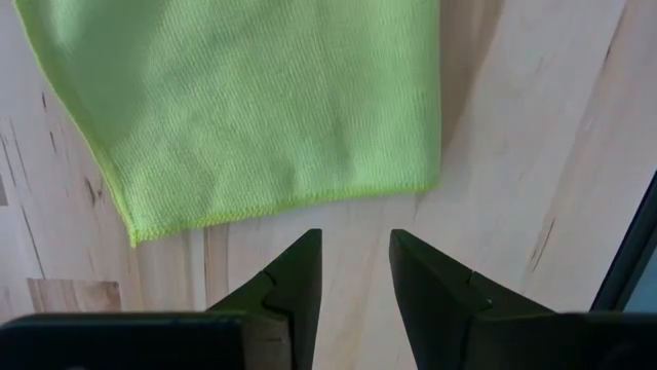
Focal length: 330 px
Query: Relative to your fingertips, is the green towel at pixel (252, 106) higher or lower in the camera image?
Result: higher
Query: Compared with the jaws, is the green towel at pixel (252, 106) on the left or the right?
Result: left
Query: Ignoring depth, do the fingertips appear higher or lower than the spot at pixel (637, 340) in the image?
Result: higher
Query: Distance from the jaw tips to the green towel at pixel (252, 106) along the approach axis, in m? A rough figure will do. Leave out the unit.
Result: 0.05
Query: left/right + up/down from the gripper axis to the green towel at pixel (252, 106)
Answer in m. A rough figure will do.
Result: left by 0.04, then up by 0.04
